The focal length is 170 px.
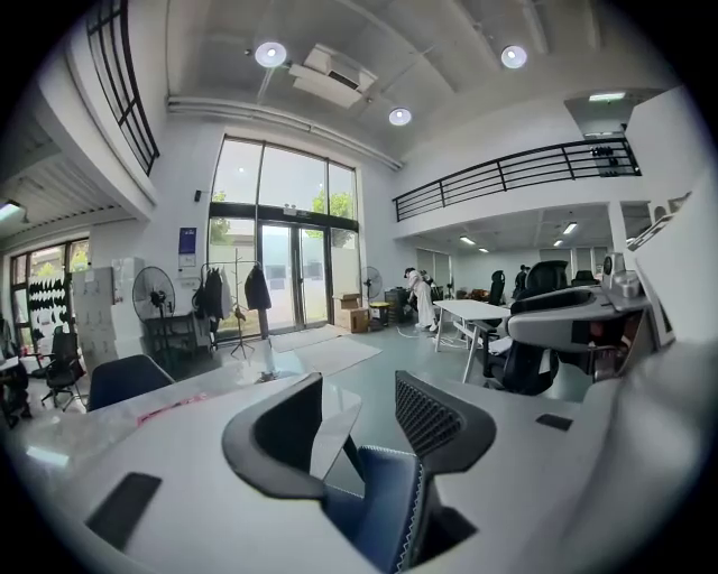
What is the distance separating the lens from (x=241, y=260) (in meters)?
3.019

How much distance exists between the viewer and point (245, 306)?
3045 mm

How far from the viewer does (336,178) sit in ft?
14.158

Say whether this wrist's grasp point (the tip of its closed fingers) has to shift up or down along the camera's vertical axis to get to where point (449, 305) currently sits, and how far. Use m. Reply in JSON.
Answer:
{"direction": "down", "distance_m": 0.129}

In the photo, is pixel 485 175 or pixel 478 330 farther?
pixel 485 175

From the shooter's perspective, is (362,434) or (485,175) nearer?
(362,434)

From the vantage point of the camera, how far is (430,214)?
4.299 metres

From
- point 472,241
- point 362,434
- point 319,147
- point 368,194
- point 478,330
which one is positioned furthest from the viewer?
point 472,241

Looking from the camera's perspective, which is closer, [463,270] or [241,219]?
[241,219]

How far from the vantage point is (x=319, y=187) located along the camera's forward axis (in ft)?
13.141

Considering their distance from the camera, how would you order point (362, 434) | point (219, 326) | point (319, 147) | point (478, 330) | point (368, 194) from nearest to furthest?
1. point (362, 434)
2. point (478, 330)
3. point (219, 326)
4. point (319, 147)
5. point (368, 194)

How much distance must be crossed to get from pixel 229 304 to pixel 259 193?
244.9 cm

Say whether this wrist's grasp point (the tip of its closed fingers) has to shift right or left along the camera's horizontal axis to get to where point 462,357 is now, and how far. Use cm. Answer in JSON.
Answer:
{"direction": "right", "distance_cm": 145.9}

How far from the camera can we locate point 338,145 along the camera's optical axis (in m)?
3.891

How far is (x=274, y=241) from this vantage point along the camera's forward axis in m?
3.418

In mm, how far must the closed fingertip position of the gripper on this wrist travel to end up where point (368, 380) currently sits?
1955

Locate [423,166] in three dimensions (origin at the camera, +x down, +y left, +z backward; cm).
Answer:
(-377.3, -192.3, -431.7)

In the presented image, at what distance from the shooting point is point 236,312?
2.502 meters

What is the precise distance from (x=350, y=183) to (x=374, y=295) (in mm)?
3448

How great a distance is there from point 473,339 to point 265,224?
13.414 feet

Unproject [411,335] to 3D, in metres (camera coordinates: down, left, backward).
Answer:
(0.904, -1.014, -3.241)

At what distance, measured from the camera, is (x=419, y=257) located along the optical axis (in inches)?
241.35

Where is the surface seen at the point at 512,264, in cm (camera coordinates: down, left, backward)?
(-110.6, -634.3, -567.0)

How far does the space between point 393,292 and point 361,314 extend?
1.200 meters

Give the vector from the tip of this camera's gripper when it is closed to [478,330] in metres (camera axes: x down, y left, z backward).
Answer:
(0.304, -1.053, -1.218)

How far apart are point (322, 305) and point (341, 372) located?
7.745 feet

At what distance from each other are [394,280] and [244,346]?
169.86 inches
